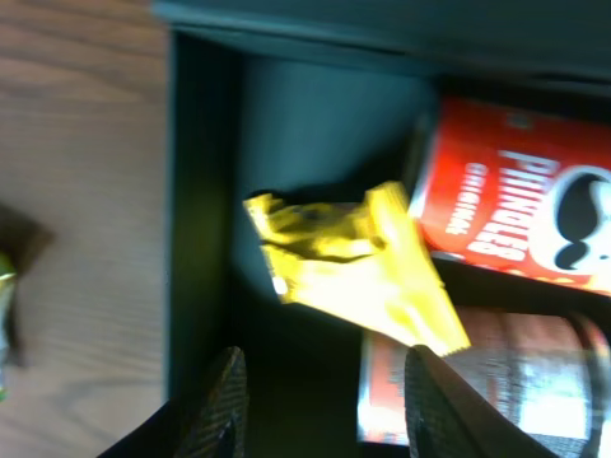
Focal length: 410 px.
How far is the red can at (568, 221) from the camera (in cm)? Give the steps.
True size ≈ 6.0 cm
Edge pixels: (558, 284), (585, 122)
Size in pixels = √((585 - 558)² + (284 - 122)²) = 164 px
Depth = focal length · true size / size in pixels = 410 · 6.0 / 164 = 15.0 cm
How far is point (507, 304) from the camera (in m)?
0.22
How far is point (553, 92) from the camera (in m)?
0.14
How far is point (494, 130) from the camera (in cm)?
14.3
